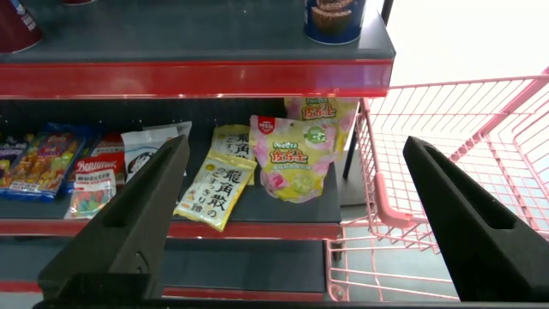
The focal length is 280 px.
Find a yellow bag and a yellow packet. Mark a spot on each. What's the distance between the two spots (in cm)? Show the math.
Yellow bag: pixel (332, 111), depth ≈ 65.0 cm
Yellow packet: pixel (210, 197), depth ≈ 65.0 cm
Gap across the image ≈ 34.3 cm
Depth gap = 65.0 - 65.0 = 0.0 cm
Total distance = √(gap across the image² + depth gap²) = √(34.3² + 0.0²) = 34.3 cm
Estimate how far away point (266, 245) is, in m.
1.001
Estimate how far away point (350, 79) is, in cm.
30.0
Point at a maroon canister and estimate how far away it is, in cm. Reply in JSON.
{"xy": [20, 31], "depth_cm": 31.8}
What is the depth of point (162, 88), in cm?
31.5
